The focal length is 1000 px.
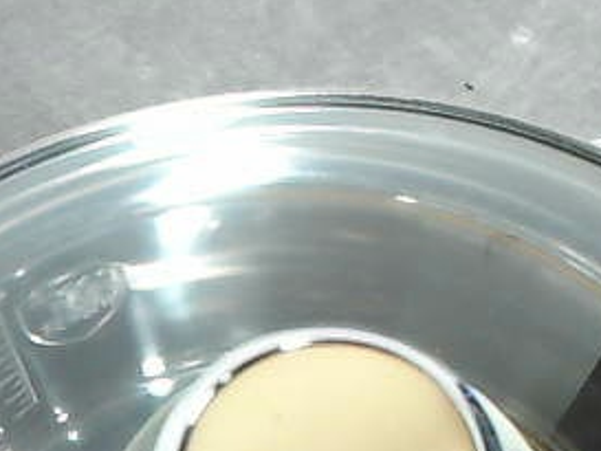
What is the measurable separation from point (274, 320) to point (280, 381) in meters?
0.13

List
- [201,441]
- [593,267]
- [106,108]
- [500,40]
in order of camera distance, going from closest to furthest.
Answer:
1. [201,441]
2. [593,267]
3. [106,108]
4. [500,40]

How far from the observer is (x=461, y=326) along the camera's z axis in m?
0.25

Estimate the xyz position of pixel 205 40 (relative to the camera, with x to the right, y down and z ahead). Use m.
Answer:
(-0.041, -0.081, 0.447)

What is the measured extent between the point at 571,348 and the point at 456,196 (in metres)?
0.05

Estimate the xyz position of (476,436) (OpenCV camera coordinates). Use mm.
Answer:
(21, 25, 118)

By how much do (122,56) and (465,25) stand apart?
0.15 metres

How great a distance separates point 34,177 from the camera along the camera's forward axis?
0.23m

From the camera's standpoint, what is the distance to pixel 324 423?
0.391 feet

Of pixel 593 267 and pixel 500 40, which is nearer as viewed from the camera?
pixel 593 267

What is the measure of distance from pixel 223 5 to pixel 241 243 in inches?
9.45

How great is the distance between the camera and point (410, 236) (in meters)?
0.25

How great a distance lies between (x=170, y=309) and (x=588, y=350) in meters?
0.10

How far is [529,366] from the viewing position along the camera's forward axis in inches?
9.62

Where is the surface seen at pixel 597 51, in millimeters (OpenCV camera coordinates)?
(133, -78, 452)

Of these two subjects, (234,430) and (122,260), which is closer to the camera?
(234,430)

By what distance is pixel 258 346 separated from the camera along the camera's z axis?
0.413 feet

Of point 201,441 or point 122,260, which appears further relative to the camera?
point 122,260

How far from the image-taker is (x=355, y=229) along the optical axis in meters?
0.25

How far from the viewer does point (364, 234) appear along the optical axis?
9.74 inches

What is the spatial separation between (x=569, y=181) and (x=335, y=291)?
0.06 metres

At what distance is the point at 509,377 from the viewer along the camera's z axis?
0.809ft

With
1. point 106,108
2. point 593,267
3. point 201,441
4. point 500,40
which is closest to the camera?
point 201,441
